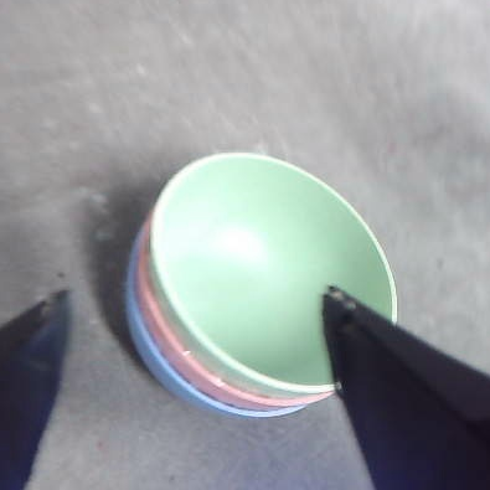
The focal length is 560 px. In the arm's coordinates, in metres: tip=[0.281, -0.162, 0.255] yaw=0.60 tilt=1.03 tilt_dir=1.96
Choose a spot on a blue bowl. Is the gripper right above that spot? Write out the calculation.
Blue bowl: pixel (154, 360)
Going straight down, the gripper lands at: (53, 487)
Error right in the picture ≈ 0.039 m
Error up in the picture ≈ 0.056 m
Picture right, in the arm's axes = (cos(yaw), sin(yaw)) = (cos(0.60), sin(0.60)) = (0.825, 0.565)
Picture up, in the arm's axes = (-sin(yaw), cos(yaw)) = (-0.565, 0.825)
Move = error right · picture right + error up · picture up = 0.039 · (0.825, 0.565) + 0.056 · (-0.565, 0.825) = (0.001, 0.068) m
Target = tip + move = (0.281, -0.162) + (0.001, 0.068) = (0.282, -0.094) m
Distance to move = √(0.001² + 0.068²) = 0.068 m
Lined up (within 0.02 m)? 0.068 ≥ 0.02, so no
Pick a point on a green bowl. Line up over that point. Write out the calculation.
Green bowl: pixel (253, 236)
Going straight down, the gripper lands at: (53, 487)
Error right in the picture ≈ 0.112 m
Error up in the picture ≈ 0.160 m
Picture right, in the arm's axes = (cos(yaw), sin(yaw)) = (cos(0.60), sin(0.60)) = (0.825, 0.565)
Picture up, in the arm's axes = (-sin(yaw), cos(yaw)) = (-0.565, 0.825)
Move = error right · picture right + error up · picture up = 0.112 · (0.825, 0.565) + 0.160 · (-0.565, 0.825) = (0.002, 0.195) m
Target = tip + move = (0.281, -0.162) + (0.002, 0.195) = (0.283, 0.033) m
Distance to move = √(0.002² + 0.195²) = 0.195 m
Lined up before moving (within 0.02 m)? 0.195 ≥ 0.02, so no
